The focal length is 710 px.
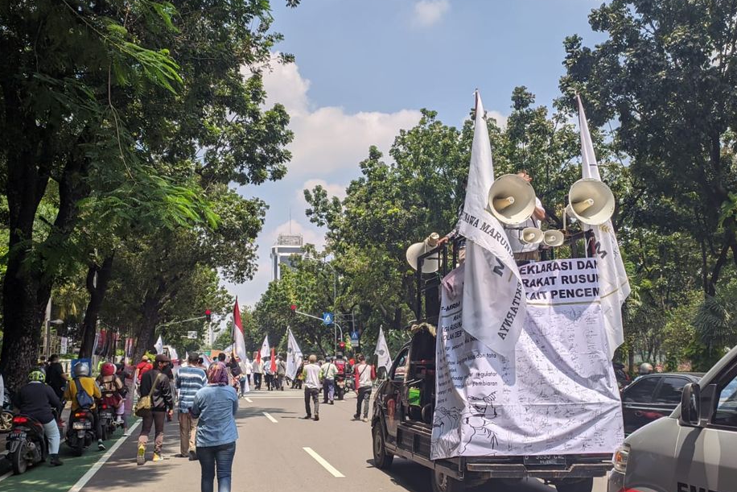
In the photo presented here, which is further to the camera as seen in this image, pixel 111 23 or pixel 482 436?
pixel 111 23

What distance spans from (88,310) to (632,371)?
93.4 ft

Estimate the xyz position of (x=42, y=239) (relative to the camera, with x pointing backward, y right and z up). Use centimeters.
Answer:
(-1420, -652, 13)

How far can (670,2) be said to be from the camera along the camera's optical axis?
2137 centimetres

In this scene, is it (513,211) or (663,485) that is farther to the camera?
(513,211)

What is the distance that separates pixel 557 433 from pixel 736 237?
16.2 m

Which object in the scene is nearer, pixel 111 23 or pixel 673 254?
pixel 111 23

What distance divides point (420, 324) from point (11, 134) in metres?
7.87

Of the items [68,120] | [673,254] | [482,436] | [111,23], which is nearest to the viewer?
[482,436]

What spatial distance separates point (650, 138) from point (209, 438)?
18.5m

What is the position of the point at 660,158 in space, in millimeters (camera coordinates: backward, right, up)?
(-22225, 9016, 2703)

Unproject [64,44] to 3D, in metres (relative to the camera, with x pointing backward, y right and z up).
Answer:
(-8.84, -3.74, 2.48)

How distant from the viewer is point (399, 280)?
3947cm

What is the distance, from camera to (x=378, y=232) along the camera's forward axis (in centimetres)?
3599

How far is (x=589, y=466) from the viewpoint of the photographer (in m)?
7.66

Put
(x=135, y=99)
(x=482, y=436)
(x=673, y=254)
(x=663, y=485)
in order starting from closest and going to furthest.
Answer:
(x=663, y=485)
(x=482, y=436)
(x=135, y=99)
(x=673, y=254)

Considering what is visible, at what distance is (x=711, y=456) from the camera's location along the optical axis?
3702 millimetres

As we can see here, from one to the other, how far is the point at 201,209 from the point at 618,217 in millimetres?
20875

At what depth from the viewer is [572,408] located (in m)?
7.79

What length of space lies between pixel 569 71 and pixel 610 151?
4.39 meters

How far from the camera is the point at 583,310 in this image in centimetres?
791

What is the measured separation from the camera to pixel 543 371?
7.82 m

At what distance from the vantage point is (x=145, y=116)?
1372cm
